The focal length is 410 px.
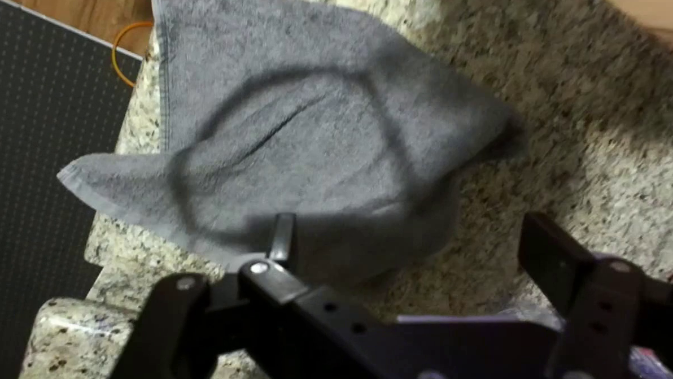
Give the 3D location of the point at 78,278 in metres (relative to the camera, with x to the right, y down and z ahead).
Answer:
(-1.000, 0.344, 1.600)

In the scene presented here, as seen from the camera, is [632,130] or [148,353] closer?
[148,353]

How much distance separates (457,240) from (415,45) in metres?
0.250

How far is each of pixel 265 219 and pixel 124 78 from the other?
42.54 inches

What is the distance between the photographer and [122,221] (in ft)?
1.474

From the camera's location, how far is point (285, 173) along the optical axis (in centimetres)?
44.0

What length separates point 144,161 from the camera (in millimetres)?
422

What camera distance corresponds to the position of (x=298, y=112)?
0.422m

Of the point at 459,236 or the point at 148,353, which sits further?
the point at 459,236

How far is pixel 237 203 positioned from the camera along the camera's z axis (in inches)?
18.01

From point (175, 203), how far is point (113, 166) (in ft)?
0.234

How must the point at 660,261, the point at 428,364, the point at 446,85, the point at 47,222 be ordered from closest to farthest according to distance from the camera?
1. the point at 428,364
2. the point at 446,85
3. the point at 660,261
4. the point at 47,222

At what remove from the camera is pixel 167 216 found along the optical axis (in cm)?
45.3

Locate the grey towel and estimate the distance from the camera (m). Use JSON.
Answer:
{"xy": [285, 136], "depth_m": 0.425}

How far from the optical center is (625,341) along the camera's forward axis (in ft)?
0.268

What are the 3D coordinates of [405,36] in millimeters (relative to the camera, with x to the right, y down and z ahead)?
(68, -150, 407)

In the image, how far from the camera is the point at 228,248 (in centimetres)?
48.3

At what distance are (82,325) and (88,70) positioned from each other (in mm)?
1138
